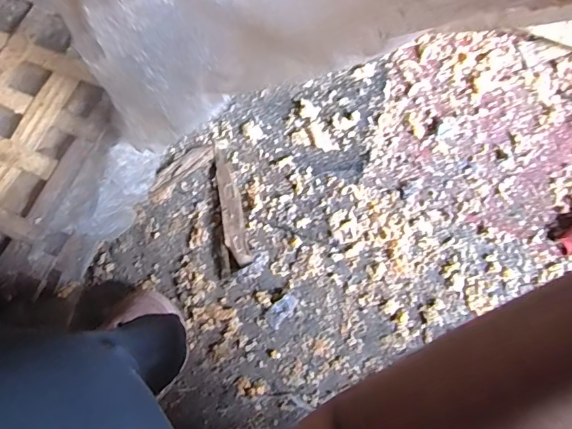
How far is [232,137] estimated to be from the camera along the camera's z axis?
2.011ft

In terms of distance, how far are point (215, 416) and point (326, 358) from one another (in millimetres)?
154

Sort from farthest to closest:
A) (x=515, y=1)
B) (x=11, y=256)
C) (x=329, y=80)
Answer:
(x=329, y=80), (x=11, y=256), (x=515, y=1)

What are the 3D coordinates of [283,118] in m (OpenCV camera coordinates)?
(-0.003, -0.131, 0.615)

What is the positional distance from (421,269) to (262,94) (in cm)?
31.7

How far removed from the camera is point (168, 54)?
33.7 cm

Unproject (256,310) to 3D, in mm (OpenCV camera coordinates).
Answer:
(-38, 123, 581)

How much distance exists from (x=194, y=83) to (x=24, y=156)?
25.4 cm

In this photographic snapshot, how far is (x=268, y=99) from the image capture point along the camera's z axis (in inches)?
24.43

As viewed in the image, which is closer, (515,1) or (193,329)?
(515,1)

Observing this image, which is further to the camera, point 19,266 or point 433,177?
point 433,177

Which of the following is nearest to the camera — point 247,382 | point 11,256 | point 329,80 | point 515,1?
point 515,1

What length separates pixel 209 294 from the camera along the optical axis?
586 mm

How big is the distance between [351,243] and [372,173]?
3.89 inches

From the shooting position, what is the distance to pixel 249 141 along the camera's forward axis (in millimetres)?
612

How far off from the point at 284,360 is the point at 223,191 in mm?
232

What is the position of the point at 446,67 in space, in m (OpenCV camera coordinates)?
(0.224, -0.206, 0.636)

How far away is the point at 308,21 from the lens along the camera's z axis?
267 millimetres

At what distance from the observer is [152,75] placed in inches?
14.19

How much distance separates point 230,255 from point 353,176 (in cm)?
19.4

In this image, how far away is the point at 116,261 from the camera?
1.952 ft

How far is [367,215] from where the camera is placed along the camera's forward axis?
601 millimetres

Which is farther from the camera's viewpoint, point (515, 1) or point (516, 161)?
point (516, 161)
